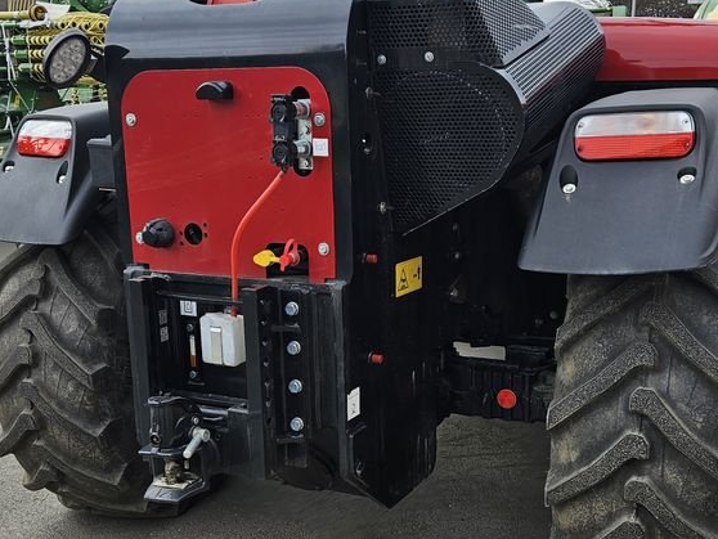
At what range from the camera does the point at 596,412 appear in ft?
8.05

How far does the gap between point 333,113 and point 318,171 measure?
0.14 metres

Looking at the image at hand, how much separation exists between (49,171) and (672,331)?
1.79 metres

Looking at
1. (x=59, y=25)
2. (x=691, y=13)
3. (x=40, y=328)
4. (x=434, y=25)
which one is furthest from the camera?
(x=691, y=13)

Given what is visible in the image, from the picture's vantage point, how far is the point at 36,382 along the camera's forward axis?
310 cm

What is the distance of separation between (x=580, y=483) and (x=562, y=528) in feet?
0.48

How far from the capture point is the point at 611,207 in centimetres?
240

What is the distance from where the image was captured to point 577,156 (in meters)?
2.47

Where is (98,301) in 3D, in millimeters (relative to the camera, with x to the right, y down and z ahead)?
(-746, 94, 3082)

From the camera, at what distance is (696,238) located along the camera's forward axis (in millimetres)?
2282

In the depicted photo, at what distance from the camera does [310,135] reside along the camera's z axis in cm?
245

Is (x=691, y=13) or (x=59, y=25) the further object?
(x=691, y=13)

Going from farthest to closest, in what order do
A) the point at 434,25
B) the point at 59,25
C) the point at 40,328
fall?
the point at 59,25
the point at 40,328
the point at 434,25

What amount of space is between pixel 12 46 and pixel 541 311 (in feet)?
25.3

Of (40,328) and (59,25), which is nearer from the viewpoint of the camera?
(40,328)

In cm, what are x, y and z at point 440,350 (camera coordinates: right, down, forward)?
(23, 22, 293)

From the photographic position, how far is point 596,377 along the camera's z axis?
246 centimetres

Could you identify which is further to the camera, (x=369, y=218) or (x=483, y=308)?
(x=483, y=308)

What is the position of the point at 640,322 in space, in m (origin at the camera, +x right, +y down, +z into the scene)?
(0.65, 0.12, 2.47)

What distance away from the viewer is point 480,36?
7.84 feet

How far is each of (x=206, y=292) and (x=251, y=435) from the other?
0.37m

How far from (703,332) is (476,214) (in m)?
0.80

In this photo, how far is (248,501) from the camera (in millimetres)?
3623
